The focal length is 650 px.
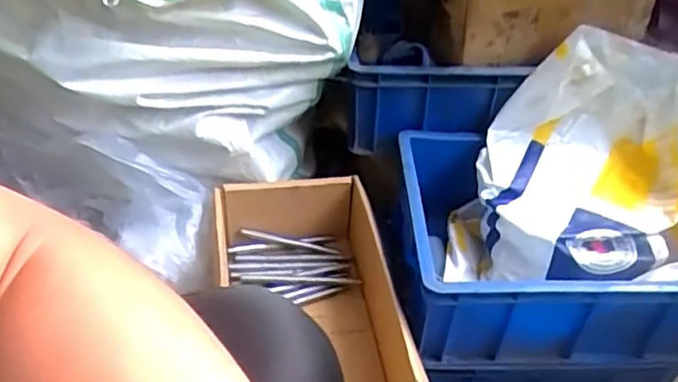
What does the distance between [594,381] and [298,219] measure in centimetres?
44.3

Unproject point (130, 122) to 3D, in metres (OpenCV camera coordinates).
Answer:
(-0.262, -0.086, 0.826)

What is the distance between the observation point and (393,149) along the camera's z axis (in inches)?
34.70

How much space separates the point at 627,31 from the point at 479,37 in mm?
203

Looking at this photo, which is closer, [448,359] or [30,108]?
[448,359]

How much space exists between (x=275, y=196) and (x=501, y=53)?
1.169ft

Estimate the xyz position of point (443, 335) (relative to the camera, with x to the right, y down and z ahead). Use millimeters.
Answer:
(120, 166, 736)

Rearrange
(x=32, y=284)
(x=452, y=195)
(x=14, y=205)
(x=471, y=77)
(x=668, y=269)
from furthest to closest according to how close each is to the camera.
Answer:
1. (x=452, y=195)
2. (x=471, y=77)
3. (x=668, y=269)
4. (x=14, y=205)
5. (x=32, y=284)

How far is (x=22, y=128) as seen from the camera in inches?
36.73

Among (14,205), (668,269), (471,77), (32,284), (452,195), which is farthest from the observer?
(452,195)

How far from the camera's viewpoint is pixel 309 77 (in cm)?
83.0

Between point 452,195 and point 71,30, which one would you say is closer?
point 71,30

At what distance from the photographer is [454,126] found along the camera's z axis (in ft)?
2.92

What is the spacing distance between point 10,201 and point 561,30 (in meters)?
0.69

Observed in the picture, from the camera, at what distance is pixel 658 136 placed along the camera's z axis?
0.82 meters

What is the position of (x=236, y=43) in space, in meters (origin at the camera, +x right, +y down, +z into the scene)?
(-0.125, -0.181, 0.799)

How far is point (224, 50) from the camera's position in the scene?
0.79m

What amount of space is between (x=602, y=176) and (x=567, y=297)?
0.649 ft

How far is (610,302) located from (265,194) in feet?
1.51

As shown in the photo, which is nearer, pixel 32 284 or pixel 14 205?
pixel 32 284

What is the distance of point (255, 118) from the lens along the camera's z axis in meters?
0.86

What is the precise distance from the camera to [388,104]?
0.88 metres

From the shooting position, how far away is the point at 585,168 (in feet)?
2.70
